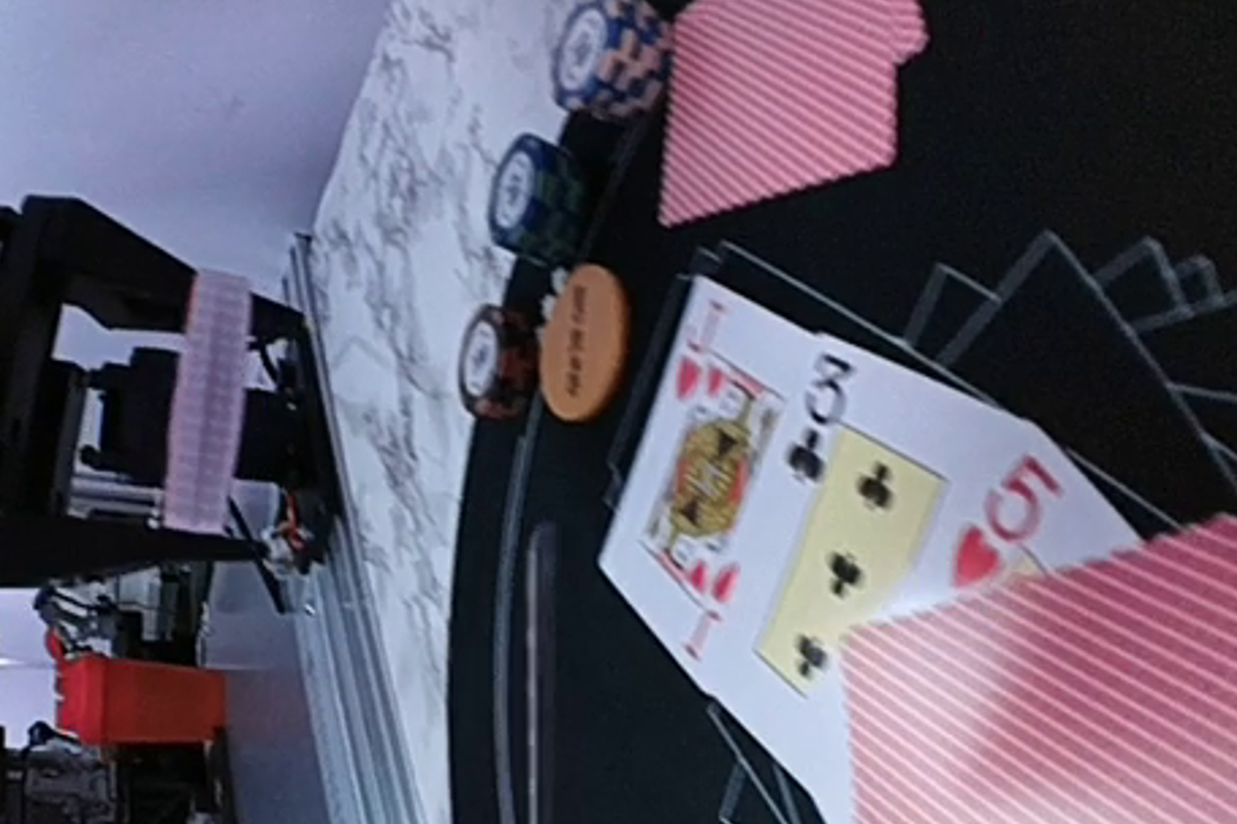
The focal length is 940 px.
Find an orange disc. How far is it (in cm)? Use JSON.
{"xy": [584, 348], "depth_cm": 28.6}
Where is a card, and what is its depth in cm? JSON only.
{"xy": [1072, 730], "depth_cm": 12.9}
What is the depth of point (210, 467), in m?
0.210
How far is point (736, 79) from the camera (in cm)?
23.4
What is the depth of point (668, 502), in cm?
24.4
